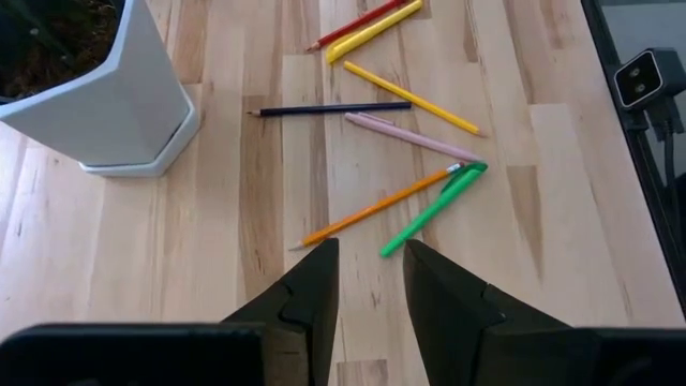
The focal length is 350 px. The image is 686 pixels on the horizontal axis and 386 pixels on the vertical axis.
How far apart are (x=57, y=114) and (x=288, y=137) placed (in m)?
0.19

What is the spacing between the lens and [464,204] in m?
0.35

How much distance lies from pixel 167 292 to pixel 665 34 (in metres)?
0.61

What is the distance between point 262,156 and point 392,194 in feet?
0.46

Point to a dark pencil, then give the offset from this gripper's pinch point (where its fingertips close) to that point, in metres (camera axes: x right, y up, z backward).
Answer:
[333,107], offset (-0.022, 0.114, -0.263)

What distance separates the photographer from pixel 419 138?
36.1cm

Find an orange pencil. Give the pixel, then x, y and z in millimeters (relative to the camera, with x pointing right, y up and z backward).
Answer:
[375, 207], at (30, -11, -340)

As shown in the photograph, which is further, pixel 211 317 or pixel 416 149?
pixel 416 149

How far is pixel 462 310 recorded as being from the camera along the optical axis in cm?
6.7

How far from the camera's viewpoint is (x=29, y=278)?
322 mm

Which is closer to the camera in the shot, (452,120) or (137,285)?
(137,285)

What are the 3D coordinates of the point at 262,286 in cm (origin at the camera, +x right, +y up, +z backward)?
(-7.8, -8.5, -32.3)

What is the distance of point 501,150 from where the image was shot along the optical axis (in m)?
0.36

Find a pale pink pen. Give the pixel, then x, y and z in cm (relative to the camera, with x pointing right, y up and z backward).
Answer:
(413, 136), at (7.0, 6.2, -36.1)

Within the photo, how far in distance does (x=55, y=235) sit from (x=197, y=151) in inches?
6.14

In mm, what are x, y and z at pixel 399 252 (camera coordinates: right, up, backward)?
(52, -54, -334)

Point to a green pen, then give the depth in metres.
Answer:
[434, 207], 0.338 metres

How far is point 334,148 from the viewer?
1.192 ft

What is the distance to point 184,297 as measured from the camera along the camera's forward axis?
1.049ft

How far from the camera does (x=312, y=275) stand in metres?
0.08

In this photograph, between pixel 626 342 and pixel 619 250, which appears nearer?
pixel 626 342
